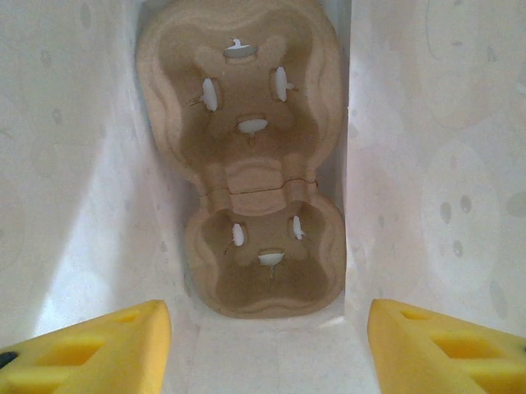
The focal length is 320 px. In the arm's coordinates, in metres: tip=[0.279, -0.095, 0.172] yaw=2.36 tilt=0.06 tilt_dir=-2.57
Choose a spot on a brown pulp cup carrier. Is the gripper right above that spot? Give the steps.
Brown pulp cup carrier: at (240, 75)
Where the gripper would land: (265, 185)
Offset right in the picture ≈ -0.015 m
Offset up in the picture ≈ 0.062 m
Picture right, in the arm's axes = (cos(yaw), sin(yaw)) = (cos(2.36), sin(2.36)) = (-0.710, 0.704)
Picture up, in the arm's axes = (-sin(yaw), cos(yaw)) = (-0.704, -0.710)
Move = offset right · picture right + offset up · picture up = -0.015 · (-0.710, 0.704) + 0.062 · (-0.704, -0.710) = (-0.033, -0.055) m
New position = tip + move = (0.279, -0.095) + (-0.033, -0.055) = (0.246, -0.150) m
Length of the move = √((-0.033)² + (-0.055)²) = 0.064 m
Lined up (within 0.02 m)? 0.064 ≥ 0.02, so no
